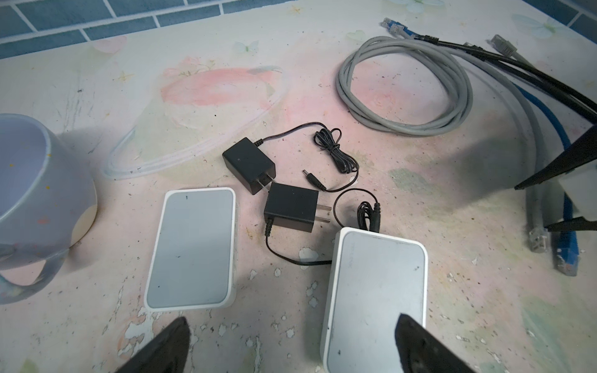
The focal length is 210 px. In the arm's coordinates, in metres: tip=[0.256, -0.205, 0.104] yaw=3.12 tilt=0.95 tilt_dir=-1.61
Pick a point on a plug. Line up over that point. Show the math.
Plug: pixel (291, 205)
Going straight down, the gripper lands at: (284, 324)
Error right in the picture ≈ 0.005 m
Error up in the picture ≈ 0.095 m
Picture right, in the arm's axes = (cos(yaw), sin(yaw)) = (cos(3.12), sin(3.12)) = (-1.000, 0.022)
Picture up, in the arm's axes = (-sin(yaw), cos(yaw)) = (-0.022, -1.000)
Move = error right * picture right + error up * picture up = 0.005 * (-1.000, 0.022) + 0.095 * (-0.022, -1.000) = (-0.007, -0.095) m
Target = tip + move = (0.256, -0.205) + (-0.007, -0.095) = (0.249, -0.300) m
Distance to move = sqrt((-0.007)^2 + (-0.095)^2) = 0.095 m
Lined up before the move (within 0.02 m)? 0.095 >= 0.02, so no
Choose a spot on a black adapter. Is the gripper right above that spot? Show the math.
Black adapter: pixel (249, 165)
Going straight down, the gripper lands at: (284, 324)
Error right in the picture ≈ -0.039 m
Error up in the picture ≈ 0.140 m
Picture right, in the arm's axes = (cos(yaw), sin(yaw)) = (cos(3.12), sin(3.12)) = (-1.000, 0.022)
Picture up, in the arm's axes = (-sin(yaw), cos(yaw)) = (-0.022, -1.000)
Move = error right * picture right + error up * picture up = -0.039 * (-1.000, 0.022) + 0.140 * (-0.022, -1.000) = (0.036, -0.141) m
Target = tip + move = (0.256, -0.205) + (0.036, -0.141) = (0.292, -0.346) m
Distance to move = sqrt(0.036^2 + (-0.141)^2) = 0.146 m
Lined up (within 0.02 m)? 0.146 >= 0.02, so no
